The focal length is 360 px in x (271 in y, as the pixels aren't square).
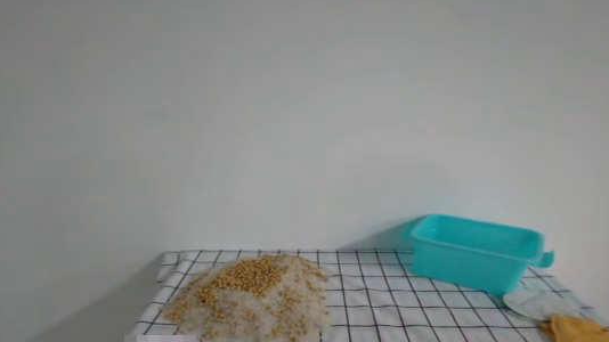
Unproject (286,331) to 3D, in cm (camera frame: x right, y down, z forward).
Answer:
(-2.4, 27.4, 42.3)

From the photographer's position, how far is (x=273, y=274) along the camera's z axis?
540 mm

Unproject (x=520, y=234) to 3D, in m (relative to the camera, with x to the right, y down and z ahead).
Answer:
(0.351, 0.137, 0.561)

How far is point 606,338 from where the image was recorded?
0.402 metres

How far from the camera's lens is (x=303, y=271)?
57.2 centimetres

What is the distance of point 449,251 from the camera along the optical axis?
0.544 m

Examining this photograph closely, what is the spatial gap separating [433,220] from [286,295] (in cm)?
32.3

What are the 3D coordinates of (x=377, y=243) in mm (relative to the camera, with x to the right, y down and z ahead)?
(143, 188, 680)

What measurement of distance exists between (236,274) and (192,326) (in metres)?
0.130

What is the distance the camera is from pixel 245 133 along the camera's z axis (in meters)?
0.711

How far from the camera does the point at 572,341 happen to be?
1.317 feet

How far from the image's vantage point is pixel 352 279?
570mm

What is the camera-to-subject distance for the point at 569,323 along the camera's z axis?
0.430m

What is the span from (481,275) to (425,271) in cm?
8.8

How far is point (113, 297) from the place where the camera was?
0.728 metres

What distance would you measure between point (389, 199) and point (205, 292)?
1.270 ft
